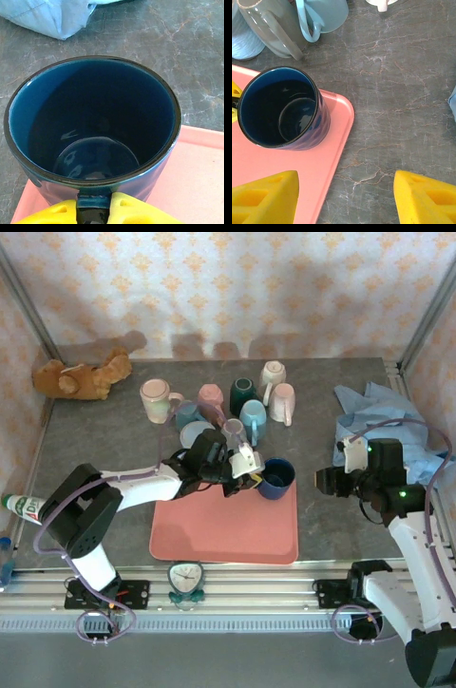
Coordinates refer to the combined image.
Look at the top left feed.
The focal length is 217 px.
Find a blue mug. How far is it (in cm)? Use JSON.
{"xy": [91, 130], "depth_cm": 17.5}
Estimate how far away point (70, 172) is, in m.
0.169
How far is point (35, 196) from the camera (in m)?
0.183
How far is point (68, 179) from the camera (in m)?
0.085
